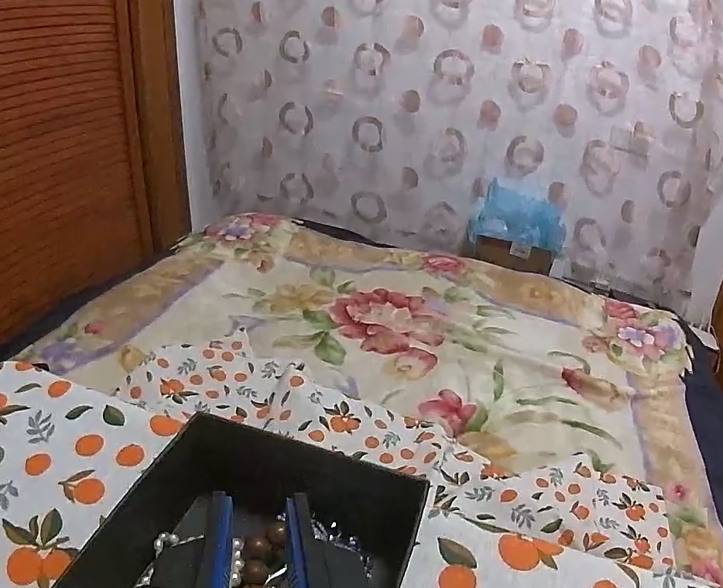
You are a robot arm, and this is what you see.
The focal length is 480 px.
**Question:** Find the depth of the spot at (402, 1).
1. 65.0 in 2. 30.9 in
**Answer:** 1

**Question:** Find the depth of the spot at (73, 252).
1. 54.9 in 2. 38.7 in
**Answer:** 2

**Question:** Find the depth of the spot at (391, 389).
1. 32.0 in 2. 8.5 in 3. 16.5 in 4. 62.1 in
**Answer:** 1

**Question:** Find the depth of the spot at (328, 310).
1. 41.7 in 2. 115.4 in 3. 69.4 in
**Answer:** 1

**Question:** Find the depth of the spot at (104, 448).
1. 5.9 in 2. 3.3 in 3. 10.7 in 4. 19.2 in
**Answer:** 3

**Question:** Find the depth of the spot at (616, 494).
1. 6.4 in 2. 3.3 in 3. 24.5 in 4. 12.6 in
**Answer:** 3

